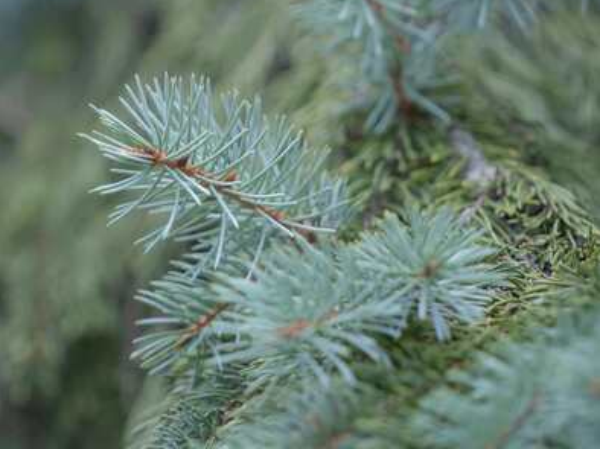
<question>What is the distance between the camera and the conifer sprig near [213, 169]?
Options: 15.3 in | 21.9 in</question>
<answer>15.3 in</answer>
